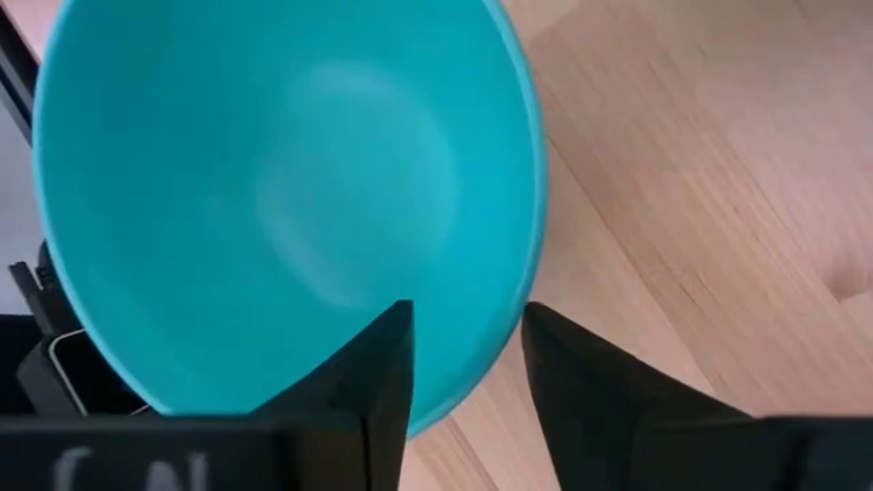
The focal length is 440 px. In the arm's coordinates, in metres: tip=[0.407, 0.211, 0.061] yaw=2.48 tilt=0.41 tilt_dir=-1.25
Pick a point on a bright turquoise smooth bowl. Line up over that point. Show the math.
Bright turquoise smooth bowl: pixel (292, 172)
Spot straight below the gripper: (477, 319)
Error right in the image: about -0.084 m
Error up in the image: about 0.038 m
Image right, in the arm's axes = (cos(yaw), sin(yaw)) = (cos(2.48), sin(2.48)) = (-0.789, 0.614)
Image up, in the arm's axes = (-sin(yaw), cos(yaw)) = (-0.614, -0.789)
Move = error right * image right + error up * image up = -0.084 * (-0.789, 0.614) + 0.038 * (-0.614, -0.789) = (0.043, -0.082) m
New position = tip + move = (0.407, 0.211) + (0.043, -0.082) = (0.450, 0.129) m
Distance to move = sqrt(0.043^2 + (-0.082)^2) = 0.093 m
Lined up to begin with (within 0.02 m)? 0.093 >= 0.02, so no
